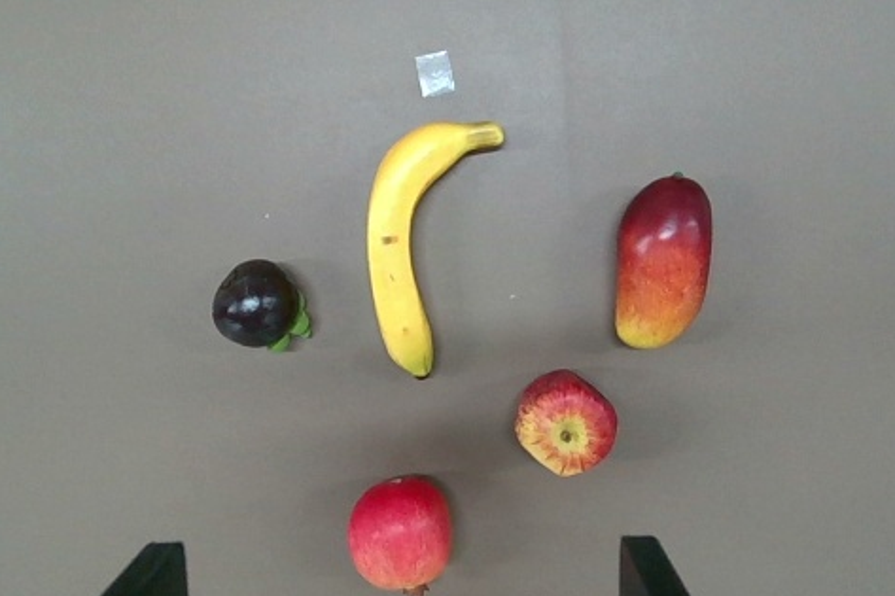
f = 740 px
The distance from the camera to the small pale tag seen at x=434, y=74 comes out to 53.0 cm.
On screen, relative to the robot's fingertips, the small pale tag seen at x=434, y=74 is higher.
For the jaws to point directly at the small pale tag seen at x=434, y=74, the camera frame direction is up.
